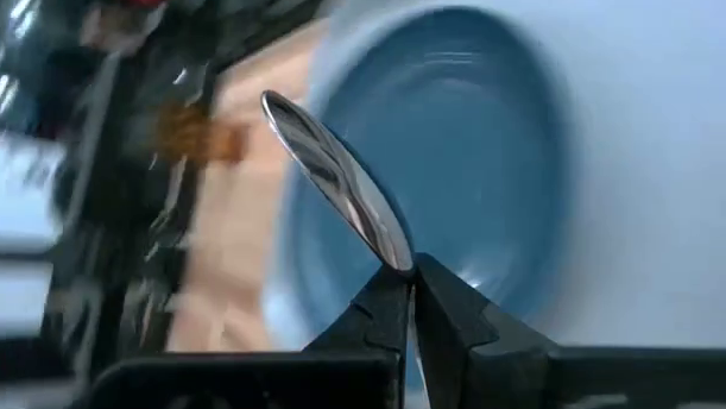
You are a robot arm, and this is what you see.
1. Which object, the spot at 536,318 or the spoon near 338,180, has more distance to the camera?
spot at 536,318
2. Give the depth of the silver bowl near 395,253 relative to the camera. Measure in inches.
4
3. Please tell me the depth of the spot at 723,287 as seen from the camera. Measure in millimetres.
145
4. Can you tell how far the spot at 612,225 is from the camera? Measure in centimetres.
18
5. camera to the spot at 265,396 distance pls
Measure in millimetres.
35
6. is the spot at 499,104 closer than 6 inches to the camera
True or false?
false
